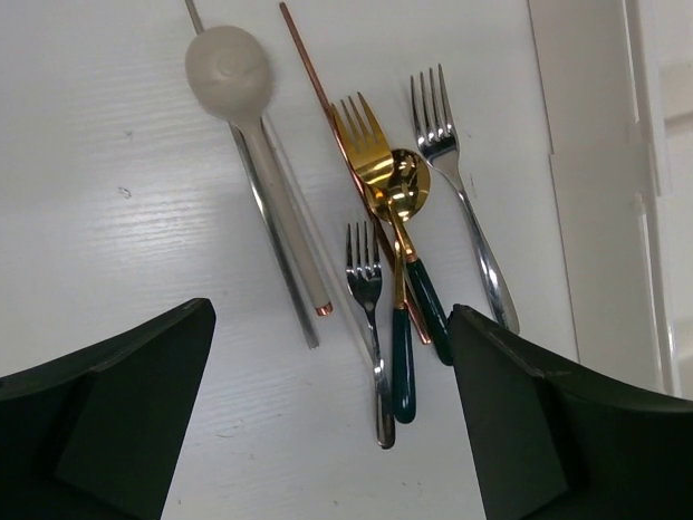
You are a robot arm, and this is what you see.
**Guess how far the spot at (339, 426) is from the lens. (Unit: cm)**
30.4 centimeters.

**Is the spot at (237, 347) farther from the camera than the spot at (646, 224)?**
Yes.

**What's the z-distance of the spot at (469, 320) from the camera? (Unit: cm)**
12.7 centimeters.

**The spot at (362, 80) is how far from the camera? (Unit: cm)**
26.5 centimeters.

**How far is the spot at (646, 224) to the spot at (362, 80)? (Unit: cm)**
17.7 centimeters.

